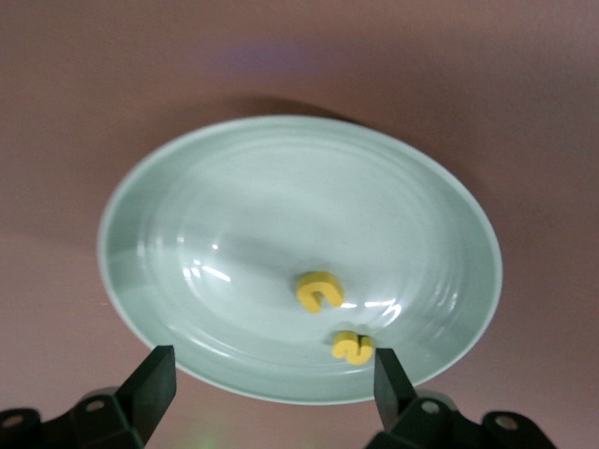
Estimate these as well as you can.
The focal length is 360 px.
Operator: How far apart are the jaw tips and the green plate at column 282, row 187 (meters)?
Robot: 0.078
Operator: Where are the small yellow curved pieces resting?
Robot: They are resting on the pale oval dish.
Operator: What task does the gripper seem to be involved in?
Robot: It seems to be picking up or placing small pieces at the dish.
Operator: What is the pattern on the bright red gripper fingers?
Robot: The gripper fingers are not bright red; they are plain black.
